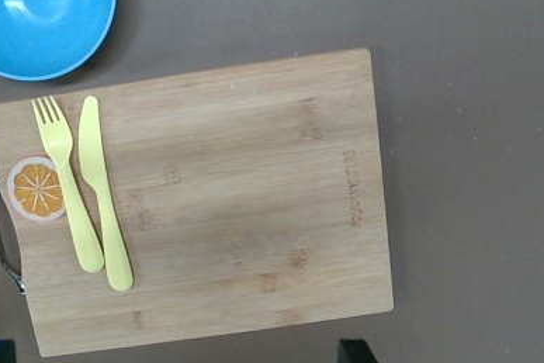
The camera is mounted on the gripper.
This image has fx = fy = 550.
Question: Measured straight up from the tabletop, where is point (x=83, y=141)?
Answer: approximately 17 millimetres

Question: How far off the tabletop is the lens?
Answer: approximately 470 millimetres

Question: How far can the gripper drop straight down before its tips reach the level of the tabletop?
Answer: approximately 320 millimetres

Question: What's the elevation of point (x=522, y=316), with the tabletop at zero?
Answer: approximately 0 millimetres

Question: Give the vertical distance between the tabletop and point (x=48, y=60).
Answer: approximately 30 millimetres

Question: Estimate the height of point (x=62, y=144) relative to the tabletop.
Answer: approximately 19 millimetres

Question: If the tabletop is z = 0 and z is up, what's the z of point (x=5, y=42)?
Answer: approximately 27 millimetres

